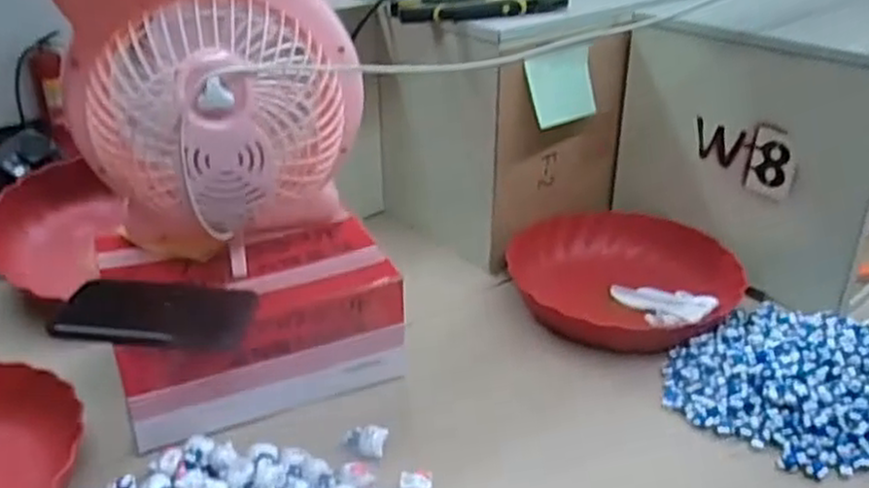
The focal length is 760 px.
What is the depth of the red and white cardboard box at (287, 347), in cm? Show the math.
Edge pixels: (115, 360), (404, 292)
Actual size ~ 27.6 cm
Size in pixels = sqrt((404 - 115)**2 + (360 - 292)**2) = 297 px
Distance from the camera = focal length * actual size / size in pixels = 760 * 27.6 / 297 = 70.6 cm
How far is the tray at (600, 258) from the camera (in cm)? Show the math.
Edge pixels: (510, 278), (747, 279)
Actual size ~ 26.6 cm
Size in pixels = sqrt((747 - 510)**2 + (279 - 278)**2) = 237 px
Distance from the camera = focal length * actual size / size in pixels = 760 * 26.6 / 237 = 85.3 cm
